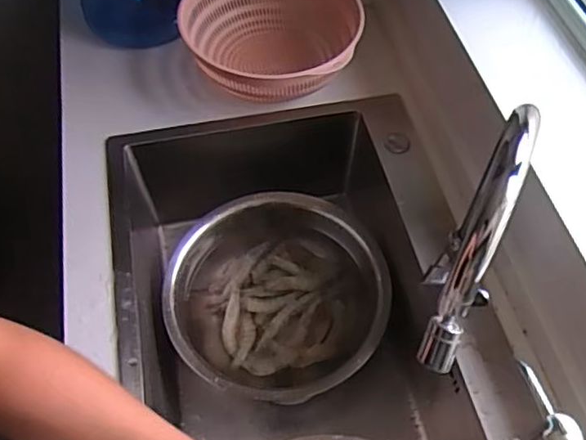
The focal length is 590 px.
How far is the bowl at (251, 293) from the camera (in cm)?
89.4
